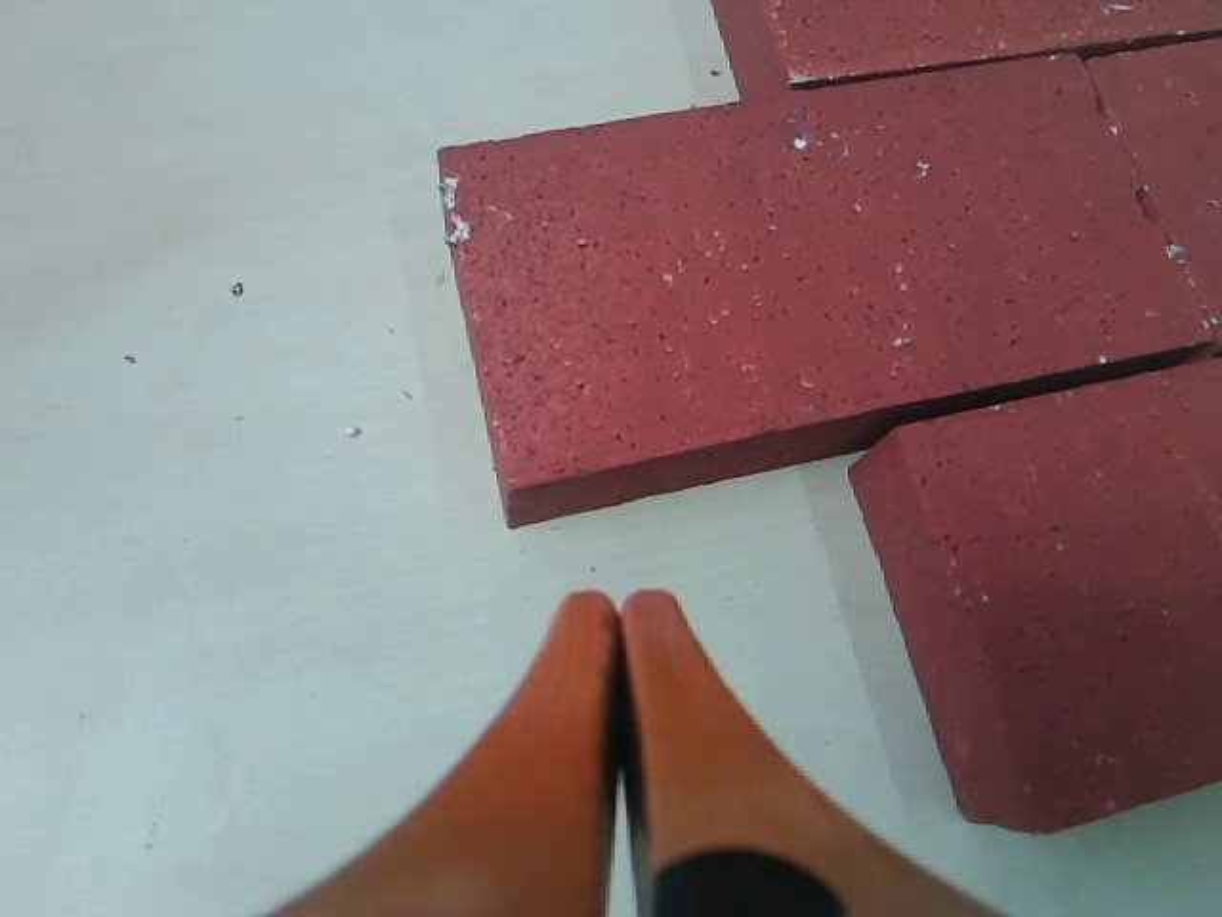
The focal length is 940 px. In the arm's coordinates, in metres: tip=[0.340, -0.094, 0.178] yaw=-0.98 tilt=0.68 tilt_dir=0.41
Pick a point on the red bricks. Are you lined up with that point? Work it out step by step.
Red bricks: pixel (802, 268)
Spot straight below the gripper: (527, 694)
Gap right in the image ≈ 0.082 m
Gap up in the image ≈ 0.130 m
Image right, in the arm's axes = (cos(yaw), sin(yaw)) = (cos(-0.98), sin(-0.98)) = (0.557, -0.830)
Image up, in the arm's axes = (-sin(yaw), cos(yaw)) = (0.830, 0.557)
Move = gap right * image right + gap up * image up = 0.082 * (0.557, -0.830) + 0.130 * (0.830, 0.557) = (0.154, 0.004) m
Target = tip + move = (0.340, -0.094) + (0.154, 0.004) = (0.494, -0.090) m
Distance to move = sqrt(0.154^2 + 0.004^2) = 0.154 m
Lined up (within 0.02 m)? 0.154 >= 0.02, so no
